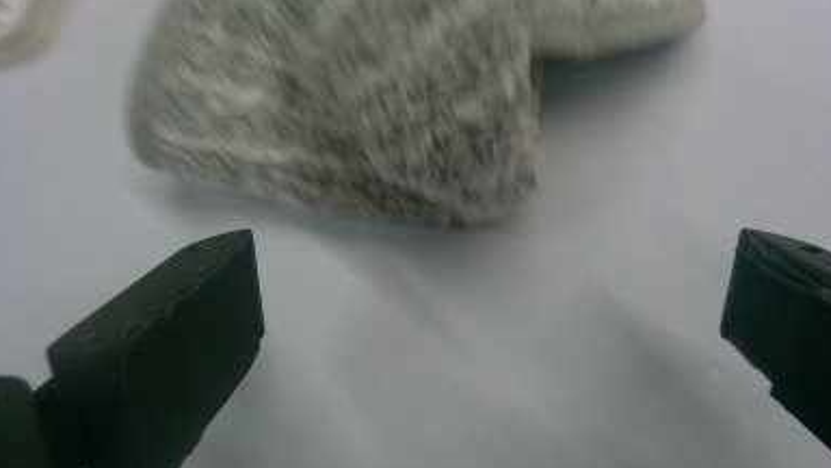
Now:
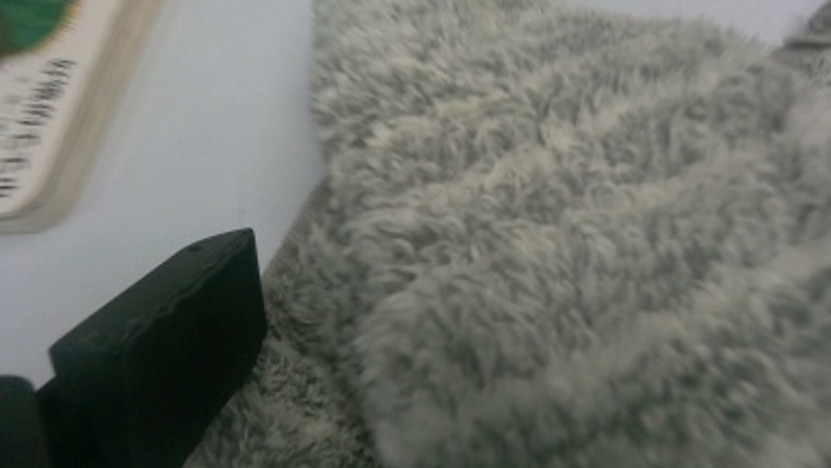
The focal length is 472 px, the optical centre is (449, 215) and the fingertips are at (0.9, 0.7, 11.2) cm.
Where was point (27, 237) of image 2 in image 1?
[14, 69]
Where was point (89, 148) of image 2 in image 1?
[59, 0]
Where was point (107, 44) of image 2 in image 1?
out of view
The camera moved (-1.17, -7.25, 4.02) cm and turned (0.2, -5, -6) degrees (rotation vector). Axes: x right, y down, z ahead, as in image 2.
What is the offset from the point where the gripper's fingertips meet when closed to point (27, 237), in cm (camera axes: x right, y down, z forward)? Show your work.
In image 1: (14, 69)
Lens distortion: small
With the camera's turn undone = (14, 69) rotated by (-0.2, 5, 6) degrees = (101, 41)
Shift in y = 41 - 237 = -196 px
Pixels from centre = 41 - 215 = -174 px
Depth = (focal length * move down - pixels from centre * move ahead) / shift = (472 * (-7.25) - (-174) * 4.02) / (-196) = (-3422 - (-699.48)) / (-196) = -2722.52 / (-196) = 13.9 cm
Right of the camera ≈ -12.6 cm
Down from the camera ≈ 0.6 cm
From the fingertips = (right, down, depth) - fingertips = (-12.6, 0.6, 13.9) - (0.9, 0.7, 11.2) = (-13.5, -0.1, 2.7) cm
If I closed now, would that point be between the fingertips? no
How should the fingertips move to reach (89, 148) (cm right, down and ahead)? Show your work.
In image 1: (59, 0)
Lens distortion: small
With the camera's turn undone = (59, 0) rotated by (-0.2, 5, 6) degrees = (147, -20)
Shift in y = -20 - 148 = -168 px
Pixels from centre = -20 - 215 = -235 px
Depth = (focal length * move down - pixels from centre * move ahead) / shift = (472 * (-7.25) - (-235) * 4.02) / (-168) = (-3422 - (-944.7)) / (-168) = -2477.3 / (-168) = 14.7 cm
Right of the camera = (x - centre x) * depth / focal length = (89 - 449) * 14.7 / 472 = -11.2 cm
Down from the camera = (y - centre y) * depth / focal length = (148 - 215) * 14.7 / 472 = -2.1 cm
From the fingertips = (right, down, depth) - fingertips = (-11.2, -2.1, 14.7) - (0.9, 0.7, 11.2) = (-12.1, -2.8, 3.5) cm
If I closed now, would that point be between the fingertips? no
